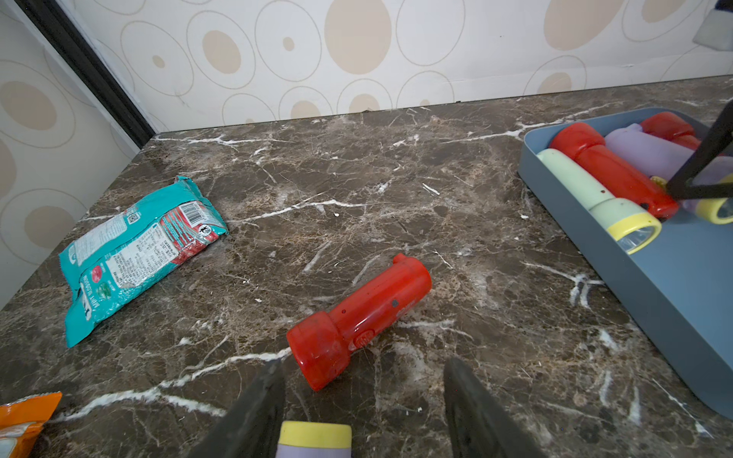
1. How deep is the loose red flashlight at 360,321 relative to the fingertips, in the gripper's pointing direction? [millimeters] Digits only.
80
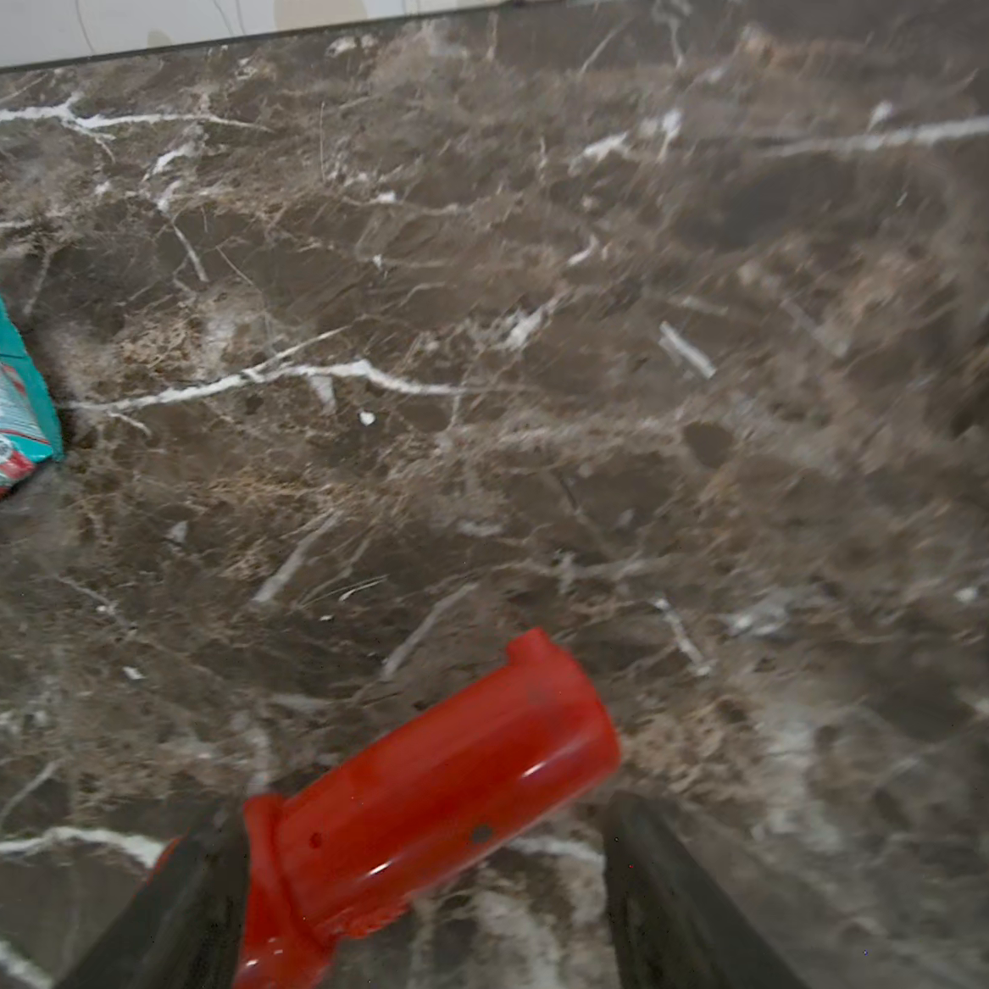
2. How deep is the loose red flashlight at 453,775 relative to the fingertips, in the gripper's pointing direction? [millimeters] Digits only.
35
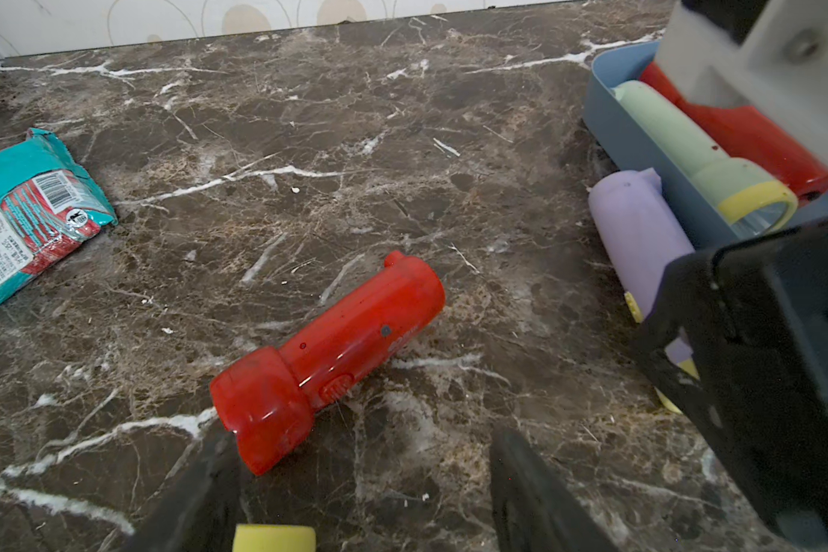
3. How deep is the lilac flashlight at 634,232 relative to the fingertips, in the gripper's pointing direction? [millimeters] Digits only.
130
